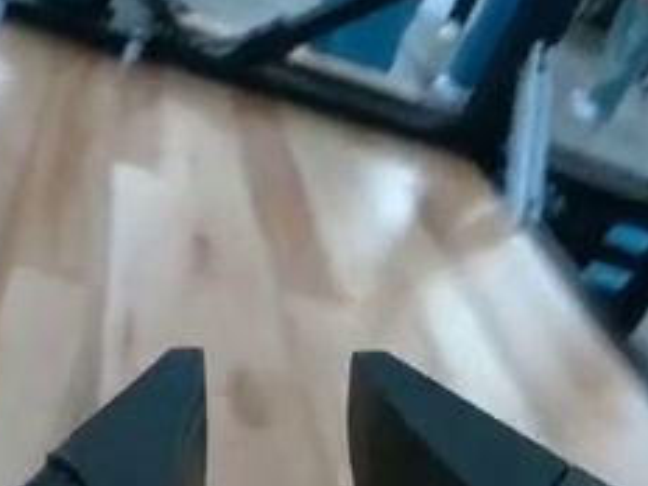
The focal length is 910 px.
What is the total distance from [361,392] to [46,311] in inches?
12.16

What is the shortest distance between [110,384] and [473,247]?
357 millimetres

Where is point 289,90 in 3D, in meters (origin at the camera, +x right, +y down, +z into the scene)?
(-0.032, -0.129, 0.771)

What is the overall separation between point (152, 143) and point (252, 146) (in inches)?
3.73

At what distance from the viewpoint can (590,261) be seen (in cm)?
91.0

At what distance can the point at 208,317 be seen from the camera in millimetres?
432

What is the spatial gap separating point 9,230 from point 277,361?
0.144 m

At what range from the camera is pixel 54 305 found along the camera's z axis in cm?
38.9

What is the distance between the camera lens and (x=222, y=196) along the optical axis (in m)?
0.557

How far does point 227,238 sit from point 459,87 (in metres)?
0.405

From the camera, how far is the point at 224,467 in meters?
0.346

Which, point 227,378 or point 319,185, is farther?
point 319,185

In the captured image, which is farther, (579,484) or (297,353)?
(297,353)

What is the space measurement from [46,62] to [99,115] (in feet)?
0.265

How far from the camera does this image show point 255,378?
1.325ft

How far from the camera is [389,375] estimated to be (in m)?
0.098

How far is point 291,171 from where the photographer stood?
25.31 inches

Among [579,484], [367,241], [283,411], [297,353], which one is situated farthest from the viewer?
[367,241]

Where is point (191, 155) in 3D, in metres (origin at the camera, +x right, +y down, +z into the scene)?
(-0.089, -0.058, 0.596)

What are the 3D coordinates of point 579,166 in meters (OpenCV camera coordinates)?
(0.235, -0.072, 0.881)

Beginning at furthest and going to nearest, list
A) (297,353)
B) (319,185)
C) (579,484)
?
1. (319,185)
2. (297,353)
3. (579,484)

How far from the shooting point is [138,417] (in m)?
0.083
